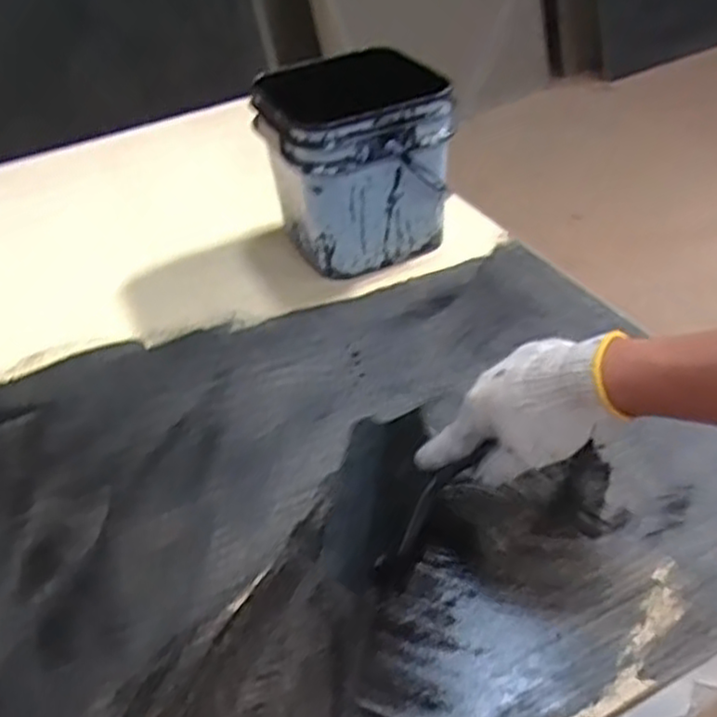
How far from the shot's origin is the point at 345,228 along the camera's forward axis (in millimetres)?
856

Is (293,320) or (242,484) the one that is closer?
(242,484)

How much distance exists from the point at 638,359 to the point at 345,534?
26.7 cm

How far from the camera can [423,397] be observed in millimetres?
740

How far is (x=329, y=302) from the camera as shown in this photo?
2.890ft

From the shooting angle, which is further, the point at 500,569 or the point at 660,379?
the point at 500,569

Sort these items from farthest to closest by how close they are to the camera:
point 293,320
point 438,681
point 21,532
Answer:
point 293,320 → point 21,532 → point 438,681

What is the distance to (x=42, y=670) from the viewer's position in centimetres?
55.3

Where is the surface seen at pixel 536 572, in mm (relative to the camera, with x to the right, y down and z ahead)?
(139, 167, 580)

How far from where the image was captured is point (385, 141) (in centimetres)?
79.3

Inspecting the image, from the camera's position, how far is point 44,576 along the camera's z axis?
61.6 centimetres

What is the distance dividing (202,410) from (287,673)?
0.997 feet

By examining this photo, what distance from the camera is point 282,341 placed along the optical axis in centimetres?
82.2

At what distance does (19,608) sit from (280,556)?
0.693 ft

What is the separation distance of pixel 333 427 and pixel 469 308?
0.23 m

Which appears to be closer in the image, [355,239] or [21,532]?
[21,532]

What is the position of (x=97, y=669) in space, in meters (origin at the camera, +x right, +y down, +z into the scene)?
(-0.193, 0.230, 0.549)

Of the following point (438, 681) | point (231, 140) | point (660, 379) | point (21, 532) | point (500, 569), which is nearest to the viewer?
point (660, 379)

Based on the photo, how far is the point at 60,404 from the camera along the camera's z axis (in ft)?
2.52

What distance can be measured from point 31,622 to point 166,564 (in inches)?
4.34

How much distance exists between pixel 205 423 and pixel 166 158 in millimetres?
528

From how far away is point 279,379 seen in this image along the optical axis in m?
0.78

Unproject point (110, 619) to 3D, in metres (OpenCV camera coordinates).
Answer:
(-0.194, 0.204, 0.581)
